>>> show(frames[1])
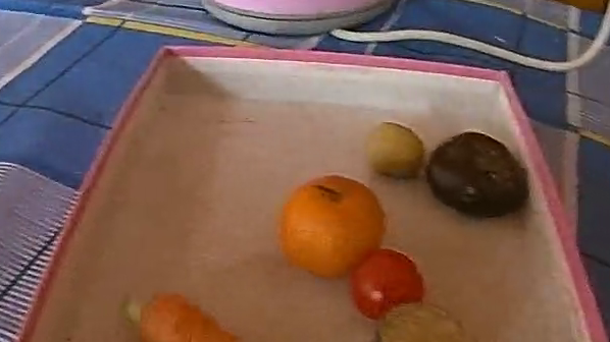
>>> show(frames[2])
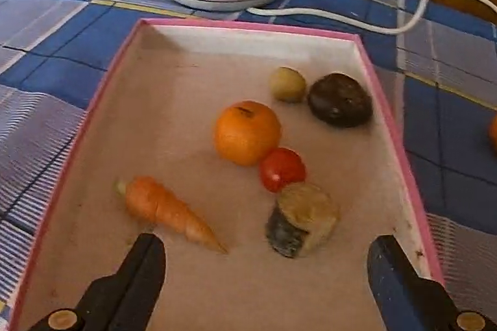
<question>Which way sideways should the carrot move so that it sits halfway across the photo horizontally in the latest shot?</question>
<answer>right</answer>
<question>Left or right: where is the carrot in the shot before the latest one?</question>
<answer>left</answer>
